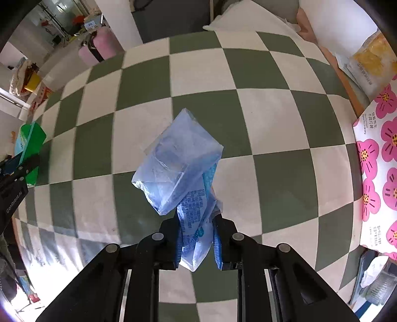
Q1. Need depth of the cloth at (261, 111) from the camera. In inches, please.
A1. 5.6 in.

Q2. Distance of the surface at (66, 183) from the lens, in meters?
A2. 0.149 m.

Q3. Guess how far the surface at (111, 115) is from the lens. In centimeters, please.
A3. 15.6 cm.

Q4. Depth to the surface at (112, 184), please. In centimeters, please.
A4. 14.3 cm.

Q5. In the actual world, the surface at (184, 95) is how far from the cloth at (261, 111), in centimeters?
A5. 8.4 cm.

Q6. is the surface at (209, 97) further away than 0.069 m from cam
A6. Yep.

